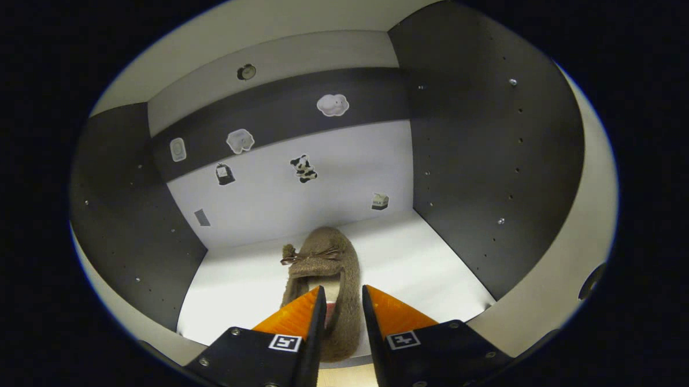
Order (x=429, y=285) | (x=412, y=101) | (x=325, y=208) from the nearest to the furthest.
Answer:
(x=429, y=285) → (x=412, y=101) → (x=325, y=208)

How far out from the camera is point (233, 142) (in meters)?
0.266

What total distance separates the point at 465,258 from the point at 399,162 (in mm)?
231

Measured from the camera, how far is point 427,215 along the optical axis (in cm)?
33.8

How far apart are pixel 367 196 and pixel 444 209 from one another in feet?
0.503

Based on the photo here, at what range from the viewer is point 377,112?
290 mm

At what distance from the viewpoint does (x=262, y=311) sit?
20.2 cm

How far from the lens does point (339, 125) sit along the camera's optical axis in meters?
0.291

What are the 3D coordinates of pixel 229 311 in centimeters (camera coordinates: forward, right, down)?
(19.5, -18.8, 21.7)

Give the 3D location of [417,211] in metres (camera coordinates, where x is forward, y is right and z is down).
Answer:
(0.382, 0.160, 0.043)

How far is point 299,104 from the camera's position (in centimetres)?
26.2

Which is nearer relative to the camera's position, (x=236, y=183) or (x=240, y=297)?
(x=240, y=297)

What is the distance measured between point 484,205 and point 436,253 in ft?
0.437

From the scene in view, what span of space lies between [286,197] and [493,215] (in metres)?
0.329

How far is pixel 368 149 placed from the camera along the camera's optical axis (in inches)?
12.61

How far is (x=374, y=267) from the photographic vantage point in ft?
0.875

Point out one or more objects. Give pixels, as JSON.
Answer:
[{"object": "brown shoe", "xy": [325, 278]}]

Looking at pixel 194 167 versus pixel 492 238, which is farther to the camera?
pixel 194 167
